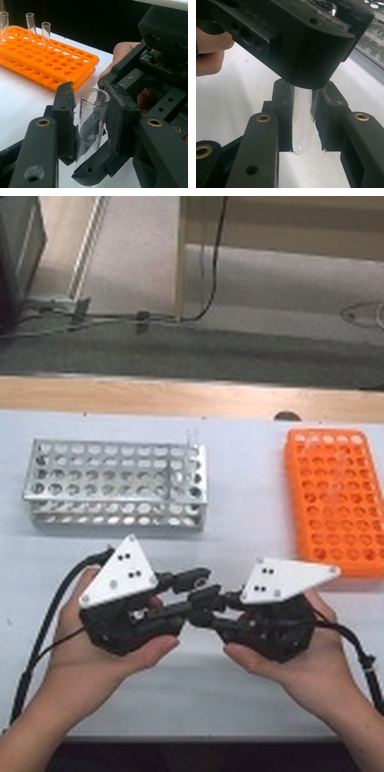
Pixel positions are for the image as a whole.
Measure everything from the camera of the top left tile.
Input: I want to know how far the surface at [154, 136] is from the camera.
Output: around 0.066 m
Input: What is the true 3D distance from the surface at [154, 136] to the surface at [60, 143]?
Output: around 0.041 m
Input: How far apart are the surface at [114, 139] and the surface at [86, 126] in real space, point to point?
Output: around 0.016 m
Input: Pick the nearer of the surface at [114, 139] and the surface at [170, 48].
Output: the surface at [114, 139]
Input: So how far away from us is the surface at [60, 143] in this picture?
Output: around 0.079 m
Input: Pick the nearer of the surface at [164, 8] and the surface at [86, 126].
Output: the surface at [86, 126]
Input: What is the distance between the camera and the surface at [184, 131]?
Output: around 0.108 m
